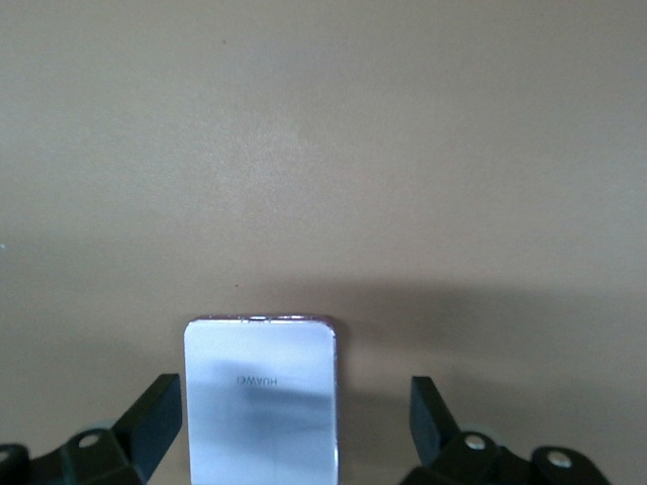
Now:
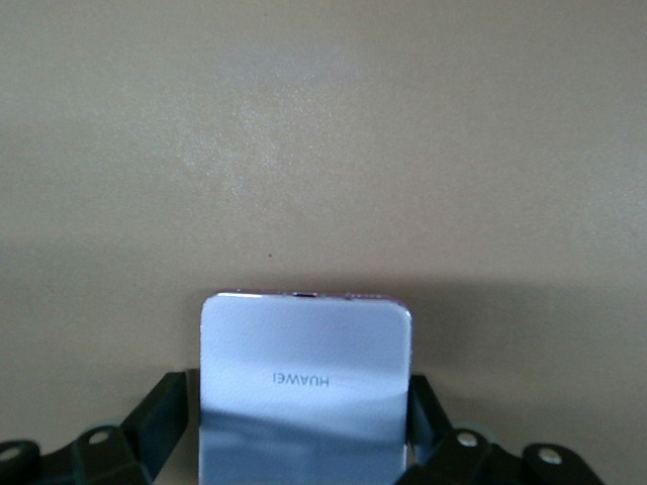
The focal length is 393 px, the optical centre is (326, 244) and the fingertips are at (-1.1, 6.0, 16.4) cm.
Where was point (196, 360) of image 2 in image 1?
[182, 366]
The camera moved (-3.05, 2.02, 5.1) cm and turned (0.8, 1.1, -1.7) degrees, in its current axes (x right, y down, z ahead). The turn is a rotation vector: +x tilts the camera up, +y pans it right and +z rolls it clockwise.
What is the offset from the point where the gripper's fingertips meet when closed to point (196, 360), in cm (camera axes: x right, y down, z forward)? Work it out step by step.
Same point in image 1: (182, 366)
Lens distortion: small
Corrected for the turn = (182, 366) rotated by (-0.8, -1.1, 1.7) degrees = (169, 368)
Disparity in x = 169 - 196 = -27 px
Pixels from centre = 169 - 326 = -157 px
Depth = (focal length * move right - pixels from centre * move ahead) / disparity = (393 * (-3.05) - (-157) * 5.1) / (-27) = (-1198.65 - (-800.7)) / (-27) = -397.95 / (-27) = 14.7 cm
Right of the camera = (x - centre x) * depth / focal length = (196 - 326) * 14.7 / 393 = -4.9 cm
Down from the camera = (y - centre y) * depth / focal length = (360 - 244) * 14.7 / 393 = 4.3 cm
From the fingertips = (right, down, depth) - fingertips = (-4.9, 4.3, 14.7) - (-1.1, 6.0, 16.4) = (-3.8, -1.7, -1.7) cm
Between the fingers? maybe
